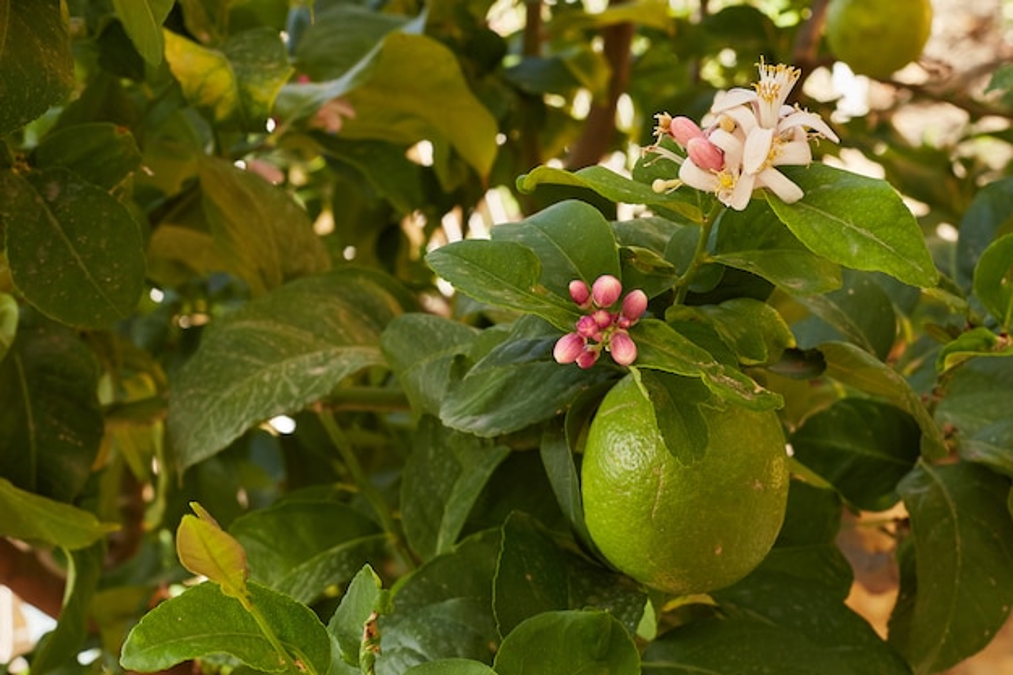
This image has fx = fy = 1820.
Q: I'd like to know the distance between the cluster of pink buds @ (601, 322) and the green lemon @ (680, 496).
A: 0.056 meters
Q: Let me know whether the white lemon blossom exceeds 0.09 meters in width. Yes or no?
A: no
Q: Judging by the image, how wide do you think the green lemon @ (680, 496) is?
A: 0.058 meters
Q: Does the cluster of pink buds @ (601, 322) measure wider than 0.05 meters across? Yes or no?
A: no
